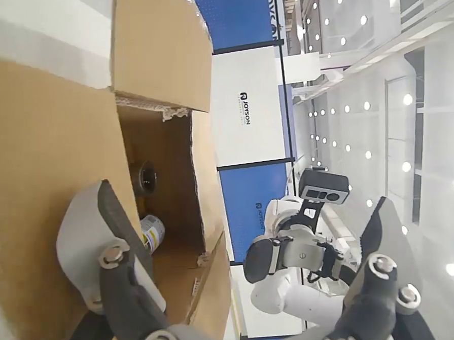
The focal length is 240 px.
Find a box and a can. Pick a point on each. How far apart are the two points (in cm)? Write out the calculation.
Box: pixel (30, 136), depth ~ 10.2 cm
Can: pixel (153, 229), depth ~ 37.0 cm
Offset in the image plane ~ 10.1 cm
Depth offset = 37.0 - 10.2 = 26.8 cm
Distance = sqrt(offset in the image plane**2 + depth offset**2) = sqrt(10.1**2 + 26.8**2) = 28.6 cm
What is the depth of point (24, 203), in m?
0.097
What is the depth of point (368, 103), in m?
6.045
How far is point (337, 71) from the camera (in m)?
5.894
